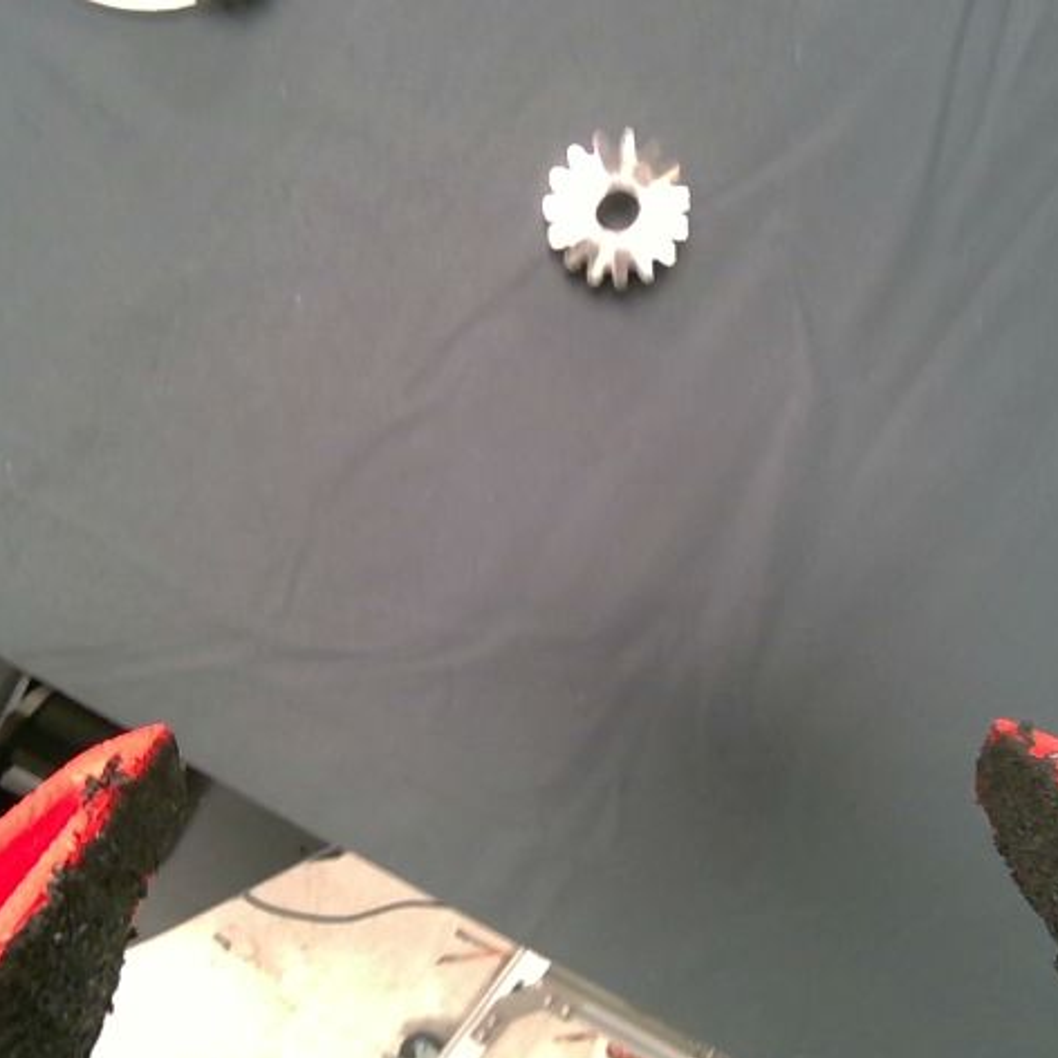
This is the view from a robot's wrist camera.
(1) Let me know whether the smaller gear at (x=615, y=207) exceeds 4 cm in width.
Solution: Yes
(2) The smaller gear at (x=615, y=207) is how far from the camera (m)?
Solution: About 0.314 m
